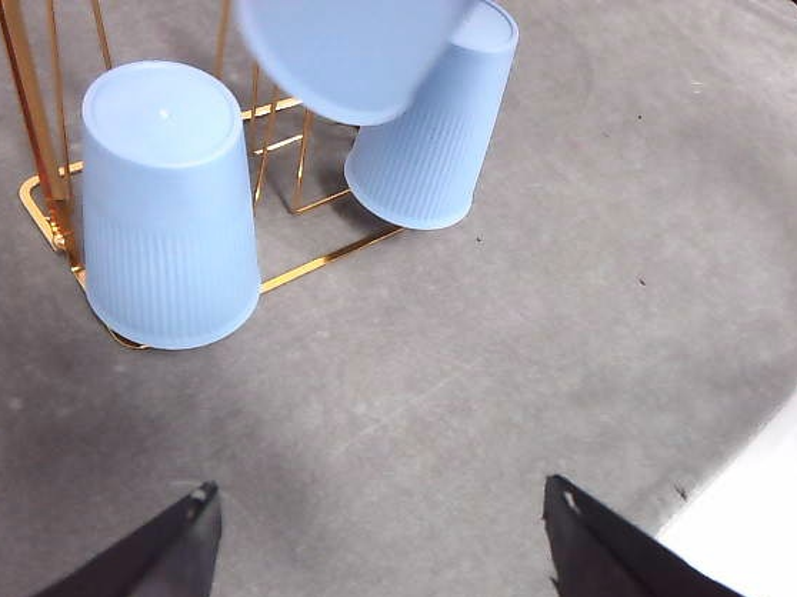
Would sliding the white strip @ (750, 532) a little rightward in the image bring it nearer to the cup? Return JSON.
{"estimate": "no"}
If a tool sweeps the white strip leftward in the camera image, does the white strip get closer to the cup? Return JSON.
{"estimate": "yes"}
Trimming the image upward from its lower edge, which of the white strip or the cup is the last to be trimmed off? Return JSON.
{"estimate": "the cup"}
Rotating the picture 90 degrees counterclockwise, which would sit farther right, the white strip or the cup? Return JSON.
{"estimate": "the white strip"}
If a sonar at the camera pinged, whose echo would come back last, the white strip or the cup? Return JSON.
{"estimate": "the white strip"}
